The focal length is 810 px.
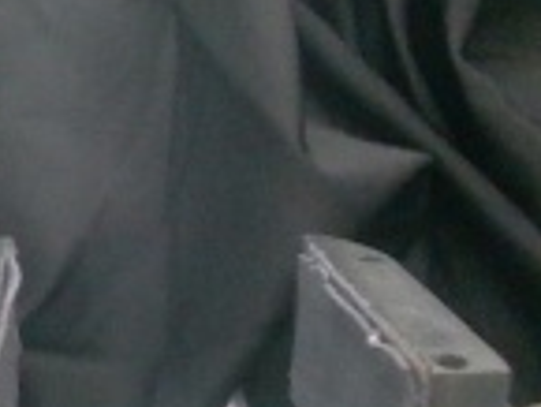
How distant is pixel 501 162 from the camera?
0.13 m

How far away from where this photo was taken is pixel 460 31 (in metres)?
0.15

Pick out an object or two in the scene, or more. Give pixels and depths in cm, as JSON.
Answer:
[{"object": "dark cloth", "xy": [419, 31], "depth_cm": 14.8}]

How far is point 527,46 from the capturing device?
160 mm

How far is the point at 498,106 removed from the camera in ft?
0.43

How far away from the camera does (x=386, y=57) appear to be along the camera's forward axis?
0.500 feet

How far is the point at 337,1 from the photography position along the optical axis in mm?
155
